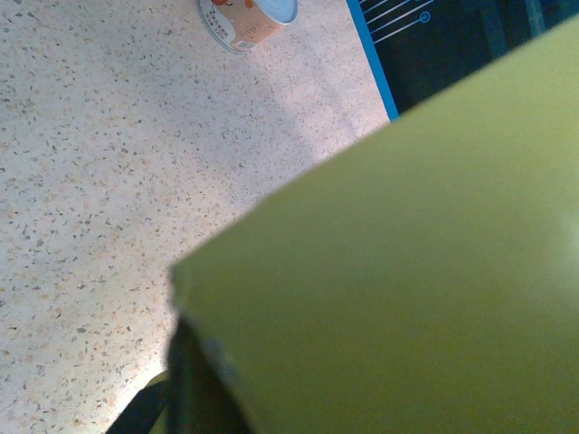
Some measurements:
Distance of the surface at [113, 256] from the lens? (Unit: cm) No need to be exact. 24 cm
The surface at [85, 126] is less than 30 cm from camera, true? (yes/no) Yes
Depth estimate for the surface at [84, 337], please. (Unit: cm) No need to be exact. 21 cm
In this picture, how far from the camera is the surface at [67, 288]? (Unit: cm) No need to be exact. 21 cm
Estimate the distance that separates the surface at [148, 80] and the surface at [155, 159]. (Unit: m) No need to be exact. 0.06 m
